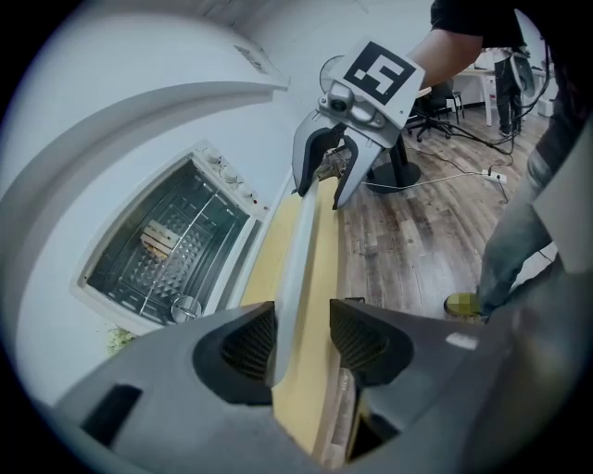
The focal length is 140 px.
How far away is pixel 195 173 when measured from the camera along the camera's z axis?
0.282 m

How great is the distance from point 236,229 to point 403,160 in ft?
5.291

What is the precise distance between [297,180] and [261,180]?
0.913 meters

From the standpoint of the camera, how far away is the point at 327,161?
162.2cm

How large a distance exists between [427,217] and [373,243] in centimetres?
43.7

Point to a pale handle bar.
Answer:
(296, 251)

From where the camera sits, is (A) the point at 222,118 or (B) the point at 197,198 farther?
(A) the point at 222,118

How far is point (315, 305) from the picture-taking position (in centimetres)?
15.7

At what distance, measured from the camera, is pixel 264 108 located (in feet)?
3.921

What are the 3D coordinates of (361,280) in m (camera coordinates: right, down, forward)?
(0.393, 0.295, 0.828)

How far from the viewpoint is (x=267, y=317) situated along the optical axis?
8.1cm

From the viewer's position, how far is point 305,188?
18.5cm

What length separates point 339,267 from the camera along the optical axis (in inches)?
7.13

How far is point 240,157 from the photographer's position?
0.851 metres

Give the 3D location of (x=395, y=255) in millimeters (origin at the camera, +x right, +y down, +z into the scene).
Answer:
(610, 130, 796)

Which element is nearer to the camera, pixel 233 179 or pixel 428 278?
pixel 233 179

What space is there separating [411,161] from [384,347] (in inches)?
71.48

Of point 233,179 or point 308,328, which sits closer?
point 308,328
